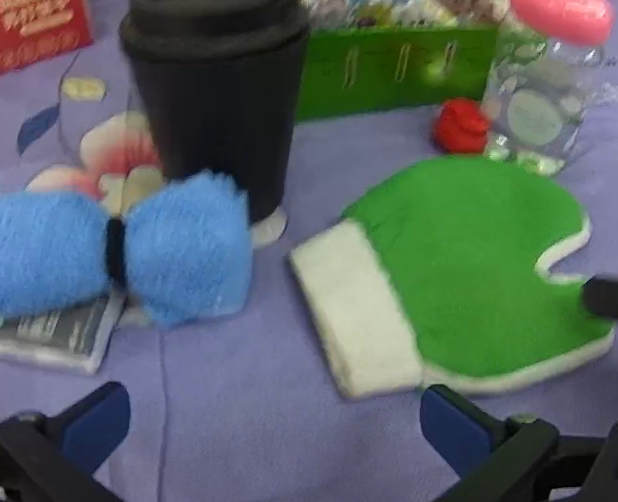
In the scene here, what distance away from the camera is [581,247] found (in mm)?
253

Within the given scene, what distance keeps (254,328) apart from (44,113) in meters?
0.25

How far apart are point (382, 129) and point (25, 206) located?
0.758 feet

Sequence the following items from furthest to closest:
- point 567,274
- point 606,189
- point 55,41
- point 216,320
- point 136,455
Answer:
point 55,41
point 606,189
point 567,274
point 216,320
point 136,455

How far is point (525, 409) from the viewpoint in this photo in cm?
19.0

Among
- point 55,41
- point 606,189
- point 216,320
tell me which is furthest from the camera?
point 55,41

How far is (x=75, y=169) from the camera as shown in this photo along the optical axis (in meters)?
0.28

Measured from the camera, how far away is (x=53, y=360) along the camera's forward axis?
0.19 metres

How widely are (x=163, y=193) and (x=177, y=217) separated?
16 millimetres

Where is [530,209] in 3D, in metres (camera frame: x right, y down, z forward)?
(0.124, -0.024, 0.258)

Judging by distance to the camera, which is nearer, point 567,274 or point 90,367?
point 90,367

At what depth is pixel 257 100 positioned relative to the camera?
202mm

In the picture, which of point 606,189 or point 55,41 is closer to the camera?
point 606,189

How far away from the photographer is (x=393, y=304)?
0.693ft

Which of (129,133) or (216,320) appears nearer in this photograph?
(216,320)

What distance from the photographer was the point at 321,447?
0.589 feet

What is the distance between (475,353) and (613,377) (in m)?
0.08

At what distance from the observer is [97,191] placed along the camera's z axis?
27.1 cm

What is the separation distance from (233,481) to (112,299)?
0.09 meters

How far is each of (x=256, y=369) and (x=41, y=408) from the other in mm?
95

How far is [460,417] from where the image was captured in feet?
0.38

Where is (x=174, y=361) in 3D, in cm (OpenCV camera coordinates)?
(-5.7, 4.7, 20.2)

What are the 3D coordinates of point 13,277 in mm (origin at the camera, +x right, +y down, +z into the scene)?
(-112, 9, 164)
